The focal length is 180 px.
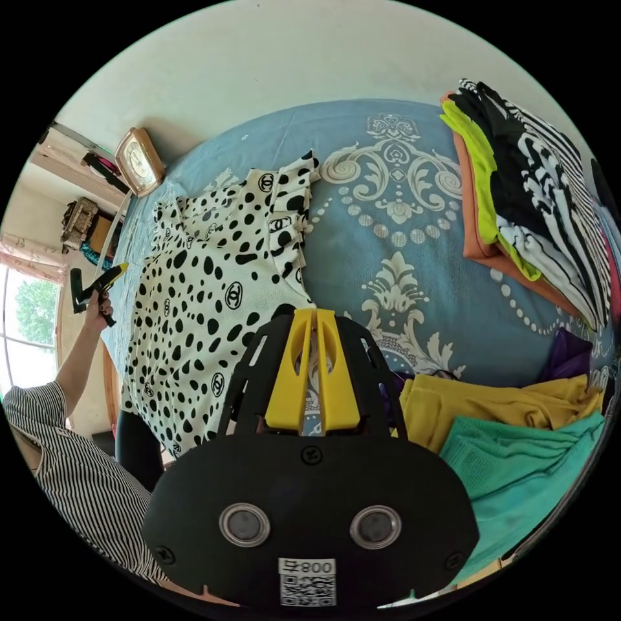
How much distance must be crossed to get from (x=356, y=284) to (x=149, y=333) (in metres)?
0.540

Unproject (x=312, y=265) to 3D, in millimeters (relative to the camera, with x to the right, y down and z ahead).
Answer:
(0, -73, 254)

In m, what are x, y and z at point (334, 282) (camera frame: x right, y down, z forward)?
(0.030, -0.046, 0.240)

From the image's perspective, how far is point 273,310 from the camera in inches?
10.06

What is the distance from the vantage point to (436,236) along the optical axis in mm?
200

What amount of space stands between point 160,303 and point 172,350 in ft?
0.475

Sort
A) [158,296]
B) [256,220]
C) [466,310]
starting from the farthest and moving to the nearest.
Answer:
1. [158,296]
2. [256,220]
3. [466,310]

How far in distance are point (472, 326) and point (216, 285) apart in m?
0.405

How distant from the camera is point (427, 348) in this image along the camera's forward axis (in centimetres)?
18.9

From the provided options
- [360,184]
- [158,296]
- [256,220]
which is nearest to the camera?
[360,184]

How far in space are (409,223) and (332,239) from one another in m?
0.115

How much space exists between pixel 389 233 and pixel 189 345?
402 mm

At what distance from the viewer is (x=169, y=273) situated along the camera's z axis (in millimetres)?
373

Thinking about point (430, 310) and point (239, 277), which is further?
point (239, 277)

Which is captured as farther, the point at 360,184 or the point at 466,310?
the point at 360,184

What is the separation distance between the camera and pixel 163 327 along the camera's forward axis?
0.358m

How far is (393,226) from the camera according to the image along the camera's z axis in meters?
0.222

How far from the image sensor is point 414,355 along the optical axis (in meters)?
0.192

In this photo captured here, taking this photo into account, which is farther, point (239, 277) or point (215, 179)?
point (215, 179)

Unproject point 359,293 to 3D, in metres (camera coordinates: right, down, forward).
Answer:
(0.061, -0.030, 0.226)

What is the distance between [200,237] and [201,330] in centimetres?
22.7

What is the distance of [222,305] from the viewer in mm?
292

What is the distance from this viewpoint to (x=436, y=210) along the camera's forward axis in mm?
204
